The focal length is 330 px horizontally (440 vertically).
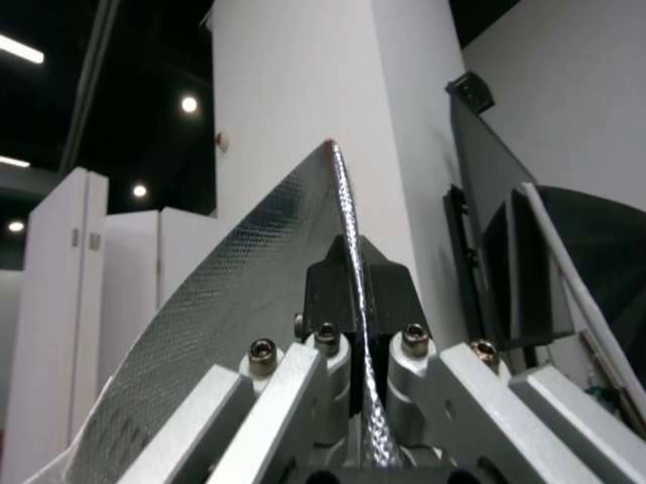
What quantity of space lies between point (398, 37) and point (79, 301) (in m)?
1.372

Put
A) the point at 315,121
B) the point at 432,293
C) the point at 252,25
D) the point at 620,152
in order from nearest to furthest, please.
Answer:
the point at 432,293 → the point at 315,121 → the point at 252,25 → the point at 620,152

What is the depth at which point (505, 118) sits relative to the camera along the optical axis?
284.3 centimetres

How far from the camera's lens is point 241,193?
71.12 inches

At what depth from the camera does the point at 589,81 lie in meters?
2.418

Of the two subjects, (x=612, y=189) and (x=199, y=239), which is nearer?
(x=199, y=239)

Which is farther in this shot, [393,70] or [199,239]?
[199,239]

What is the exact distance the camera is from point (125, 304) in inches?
50.65

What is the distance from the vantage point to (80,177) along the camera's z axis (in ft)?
3.620

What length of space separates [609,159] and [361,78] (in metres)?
2.162

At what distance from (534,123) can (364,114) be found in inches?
85.90

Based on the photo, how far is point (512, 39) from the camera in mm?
2846

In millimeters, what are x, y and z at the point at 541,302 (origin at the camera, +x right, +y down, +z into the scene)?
(704, 141, 1056)

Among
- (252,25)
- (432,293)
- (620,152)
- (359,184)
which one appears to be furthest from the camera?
(620,152)

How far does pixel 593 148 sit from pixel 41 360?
3276mm

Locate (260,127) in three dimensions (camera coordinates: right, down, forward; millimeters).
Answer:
(-338, -466, 1733)

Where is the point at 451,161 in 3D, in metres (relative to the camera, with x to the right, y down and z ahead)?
(0.547, -0.268, 1.408)

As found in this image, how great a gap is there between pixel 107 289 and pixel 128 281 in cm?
7.4

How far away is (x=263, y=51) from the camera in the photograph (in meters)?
1.787

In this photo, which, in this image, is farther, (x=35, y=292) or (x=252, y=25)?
(x=252, y=25)

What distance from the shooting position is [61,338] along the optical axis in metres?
0.995

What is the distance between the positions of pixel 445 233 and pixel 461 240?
7.24 inches

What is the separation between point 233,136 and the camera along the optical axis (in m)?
1.940
